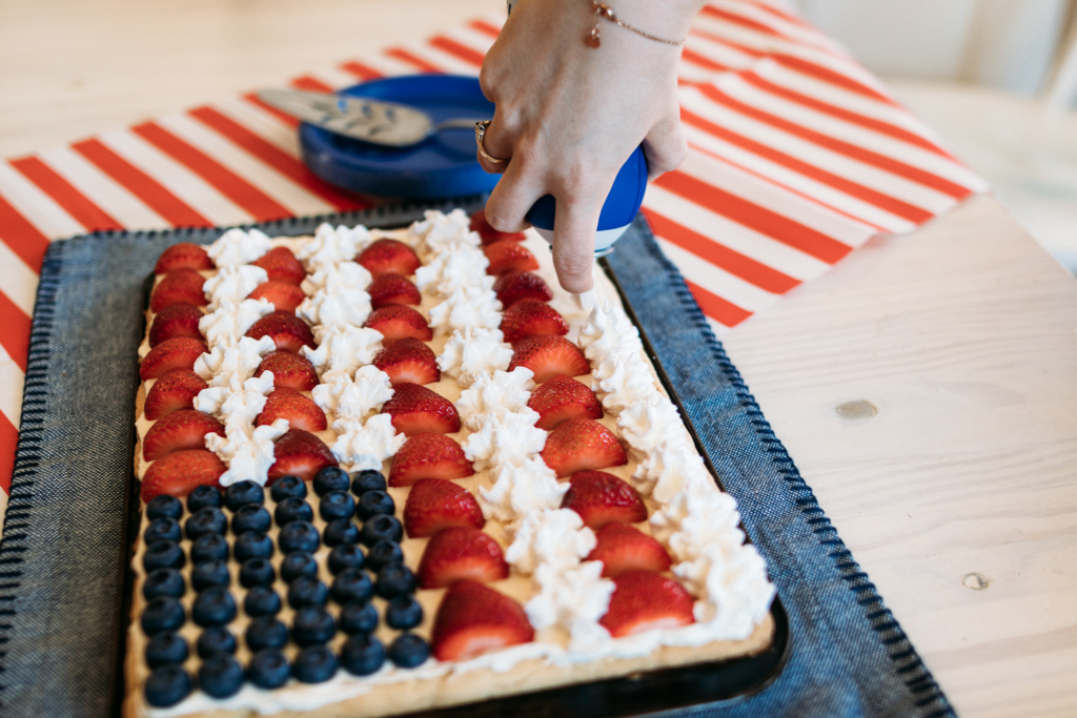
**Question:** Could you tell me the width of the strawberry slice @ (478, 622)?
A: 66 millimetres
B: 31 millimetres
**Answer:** B

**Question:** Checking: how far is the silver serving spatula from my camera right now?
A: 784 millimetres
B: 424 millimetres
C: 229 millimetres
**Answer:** A

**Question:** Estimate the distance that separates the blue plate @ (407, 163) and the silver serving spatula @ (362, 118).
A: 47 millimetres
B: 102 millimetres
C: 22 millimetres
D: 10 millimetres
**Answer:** A

